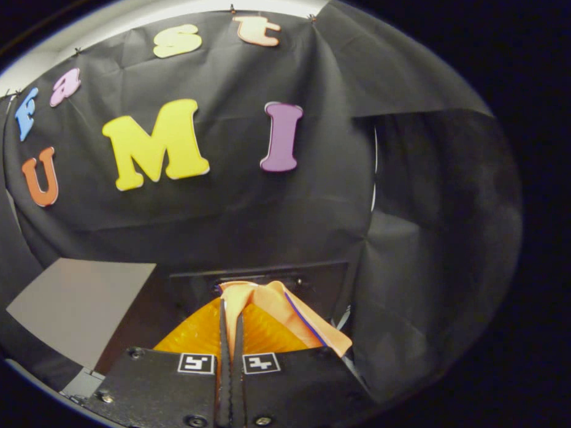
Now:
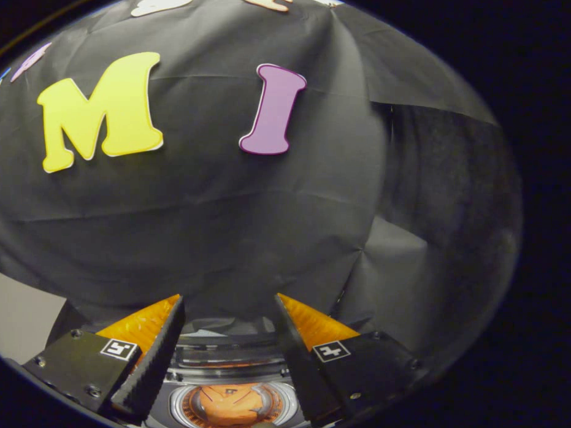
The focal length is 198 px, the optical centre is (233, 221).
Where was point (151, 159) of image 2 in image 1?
[201, 179]
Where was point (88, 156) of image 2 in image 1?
[155, 178]
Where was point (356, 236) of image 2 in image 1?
[359, 228]
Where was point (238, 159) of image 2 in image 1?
[261, 175]
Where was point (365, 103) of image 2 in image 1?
[349, 119]
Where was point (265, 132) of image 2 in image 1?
[278, 155]
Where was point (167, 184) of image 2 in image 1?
[213, 197]
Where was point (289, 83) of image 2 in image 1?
[290, 115]
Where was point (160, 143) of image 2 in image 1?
[208, 168]
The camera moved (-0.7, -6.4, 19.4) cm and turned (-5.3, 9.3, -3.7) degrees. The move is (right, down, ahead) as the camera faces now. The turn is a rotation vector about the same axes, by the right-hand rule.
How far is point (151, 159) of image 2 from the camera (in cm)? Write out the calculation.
Match in image 1: (201, 179)
Lens distortion: too large to triangulate
Estimated depth ≈ 40.6 cm
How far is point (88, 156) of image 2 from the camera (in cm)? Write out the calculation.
Match in image 1: (155, 178)
Lens distortion: too large to triangulate
Estimated depth ≈ 35.2 cm
